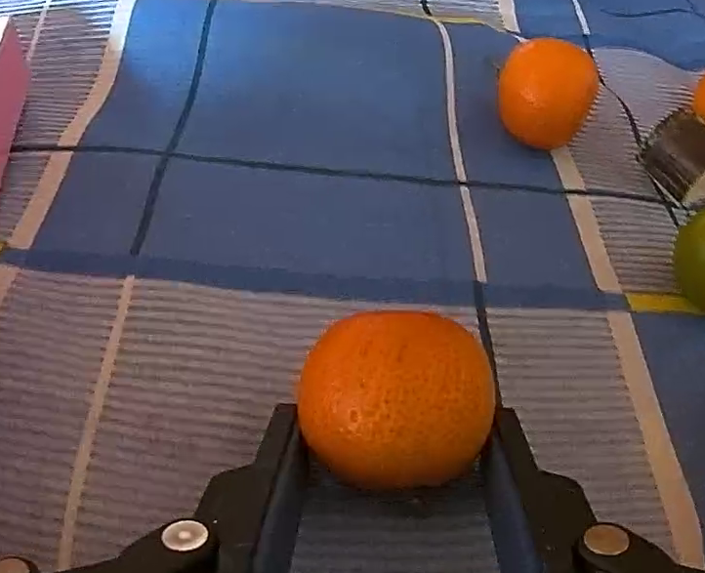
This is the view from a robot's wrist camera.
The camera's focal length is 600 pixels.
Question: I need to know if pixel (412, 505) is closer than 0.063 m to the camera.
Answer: nope

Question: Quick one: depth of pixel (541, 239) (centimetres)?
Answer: Approximately 17.5 cm.

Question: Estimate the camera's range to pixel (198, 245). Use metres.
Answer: The depth is 0.161 m.

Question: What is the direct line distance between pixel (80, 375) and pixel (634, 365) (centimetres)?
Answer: Around 14.0 cm, point to point.

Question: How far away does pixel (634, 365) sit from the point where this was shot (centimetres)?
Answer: Depth: 14.6 cm.

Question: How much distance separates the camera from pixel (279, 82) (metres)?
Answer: It's roughly 0.208 m from the lens.

